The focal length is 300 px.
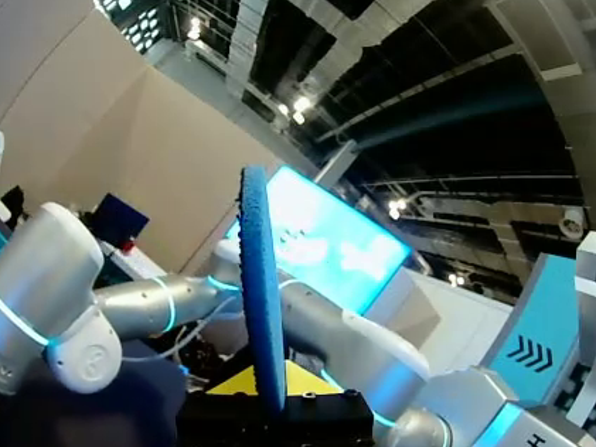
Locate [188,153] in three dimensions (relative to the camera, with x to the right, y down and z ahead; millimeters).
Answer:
(-848, -564, 2210)

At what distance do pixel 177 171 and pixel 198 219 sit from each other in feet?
1.39

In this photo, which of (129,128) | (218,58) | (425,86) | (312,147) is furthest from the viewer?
(312,147)

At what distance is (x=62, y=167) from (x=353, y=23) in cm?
449.9

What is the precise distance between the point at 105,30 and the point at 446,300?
4118mm

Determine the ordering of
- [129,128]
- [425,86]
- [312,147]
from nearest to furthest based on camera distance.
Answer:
[129,128]
[425,86]
[312,147]

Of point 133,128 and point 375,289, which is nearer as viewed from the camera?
point 375,289

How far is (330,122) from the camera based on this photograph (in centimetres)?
795.0

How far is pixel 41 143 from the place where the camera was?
67.04 inches

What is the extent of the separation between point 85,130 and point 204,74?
713.5cm

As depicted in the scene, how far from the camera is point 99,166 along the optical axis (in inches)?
81.41

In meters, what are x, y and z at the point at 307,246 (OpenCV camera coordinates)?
(0.062, 0.146, 1.875)

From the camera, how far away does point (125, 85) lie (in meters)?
2.08

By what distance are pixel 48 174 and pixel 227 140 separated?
1.61 m

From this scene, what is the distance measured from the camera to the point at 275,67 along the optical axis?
7.10 m

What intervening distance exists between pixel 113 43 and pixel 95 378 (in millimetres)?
2600

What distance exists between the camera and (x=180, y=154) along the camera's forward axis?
7.214ft

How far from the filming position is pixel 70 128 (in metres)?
1.86

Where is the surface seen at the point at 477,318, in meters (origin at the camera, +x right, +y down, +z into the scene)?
(1.787, 0.893, 2.456)

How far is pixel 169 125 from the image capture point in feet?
7.18

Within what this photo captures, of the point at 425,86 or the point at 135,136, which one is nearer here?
the point at 135,136

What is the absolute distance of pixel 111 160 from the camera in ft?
6.86
